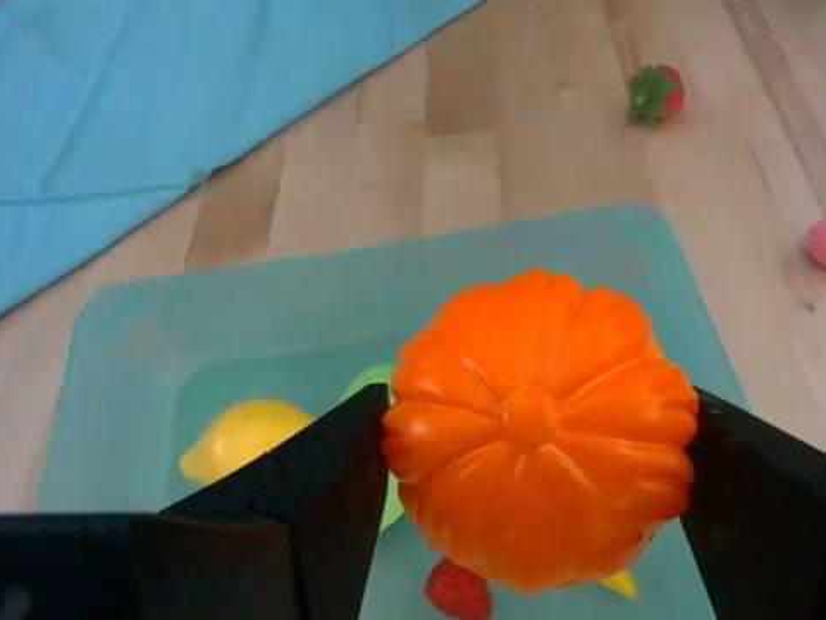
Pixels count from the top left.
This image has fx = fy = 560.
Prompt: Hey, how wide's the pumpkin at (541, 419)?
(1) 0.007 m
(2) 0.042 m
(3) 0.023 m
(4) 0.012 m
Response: (2)

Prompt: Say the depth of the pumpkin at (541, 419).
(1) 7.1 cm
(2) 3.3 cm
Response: (1)

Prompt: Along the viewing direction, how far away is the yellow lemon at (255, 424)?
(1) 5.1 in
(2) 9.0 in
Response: (2)

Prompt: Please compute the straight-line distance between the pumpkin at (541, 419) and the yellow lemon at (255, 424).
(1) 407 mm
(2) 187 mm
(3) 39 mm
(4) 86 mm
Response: (2)

